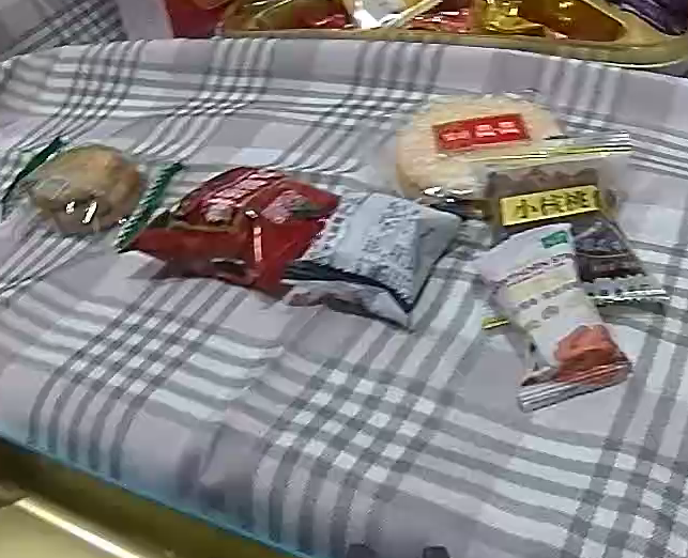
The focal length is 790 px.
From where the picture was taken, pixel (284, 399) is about 10.3 inches away.
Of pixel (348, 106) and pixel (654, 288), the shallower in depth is pixel (654, 288).
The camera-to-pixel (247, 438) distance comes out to 9.8 inches.
